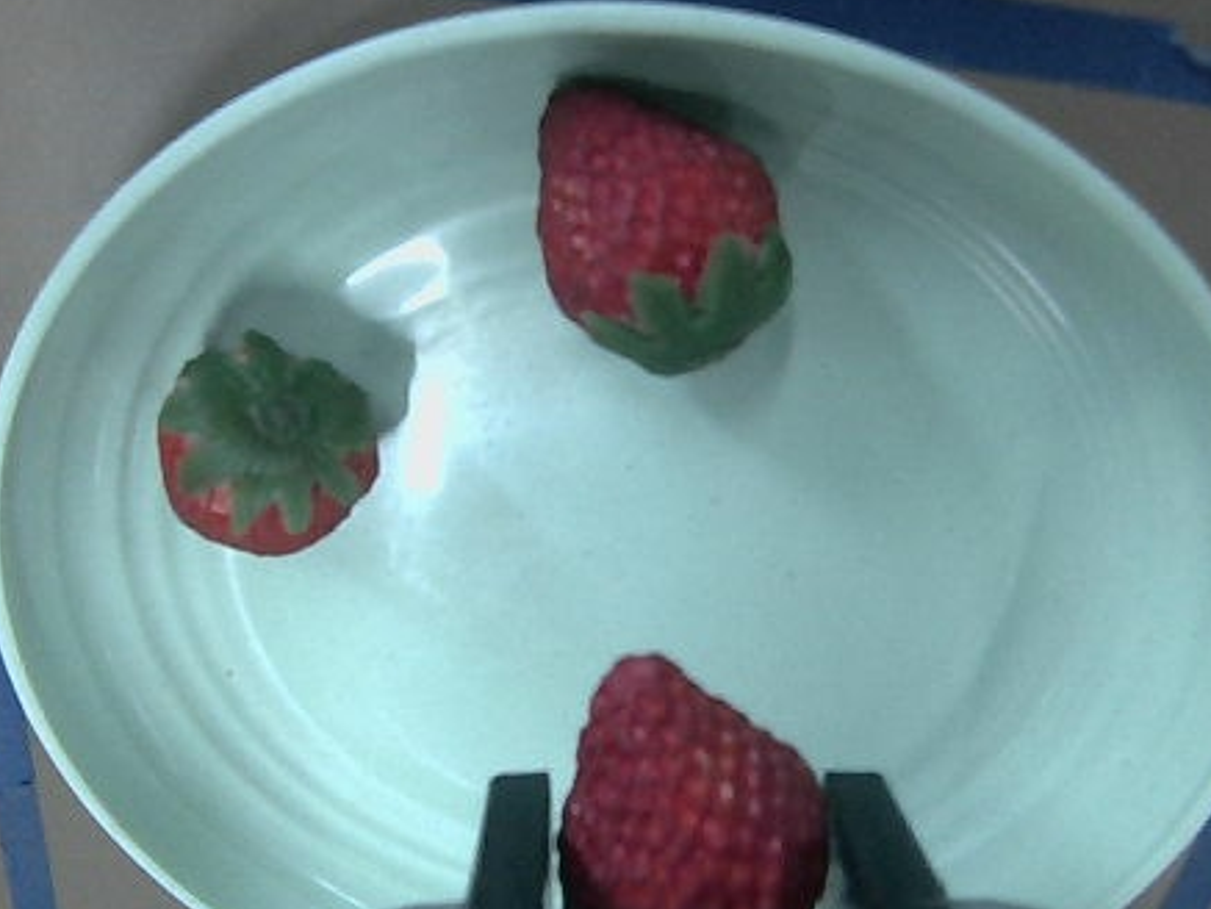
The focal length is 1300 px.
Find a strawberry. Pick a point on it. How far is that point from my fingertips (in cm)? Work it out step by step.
Where the fingertips would meet: pixel (692, 842), depth ≈ 15.9 cm
Strawberry: pixel (696, 824), depth ≈ 13.3 cm
Ahead = object depth − fingertip depth = 13.3 − 15.9 = -2.6 cm
Right of the fingertips ≈ -0.1 cm
Down from the fingertips ≈ -0.8 cm
Distance = √(ahead² + right² + down²) = √((-2.6)² + (-0.1)² + (-0.8)²) = 2.7 cm
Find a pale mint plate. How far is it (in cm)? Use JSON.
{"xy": [968, 530], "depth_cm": 20.5}
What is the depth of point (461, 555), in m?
0.215
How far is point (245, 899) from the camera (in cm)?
24.0
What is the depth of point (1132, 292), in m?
0.169
